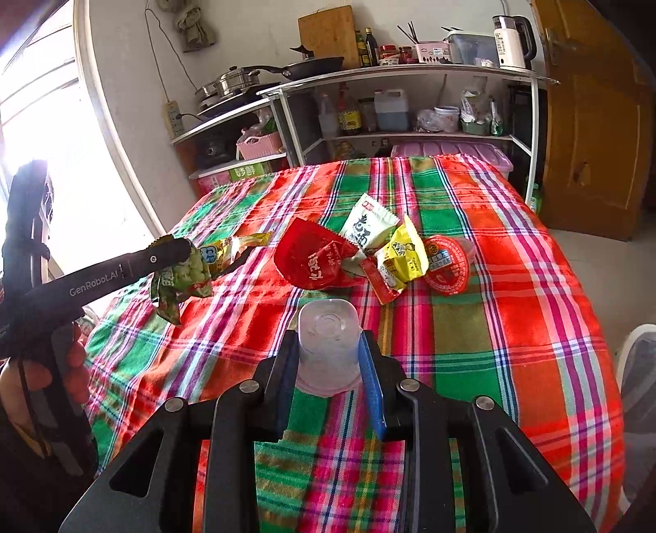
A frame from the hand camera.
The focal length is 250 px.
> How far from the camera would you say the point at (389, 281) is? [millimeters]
188 millimeters.
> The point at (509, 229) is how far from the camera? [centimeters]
21.1 centimeters.
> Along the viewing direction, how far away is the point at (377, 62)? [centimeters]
87.0 centimeters.
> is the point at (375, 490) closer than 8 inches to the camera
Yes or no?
Yes.
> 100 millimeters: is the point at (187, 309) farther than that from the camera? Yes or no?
Yes.
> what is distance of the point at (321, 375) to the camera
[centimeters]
11.5 centimeters.
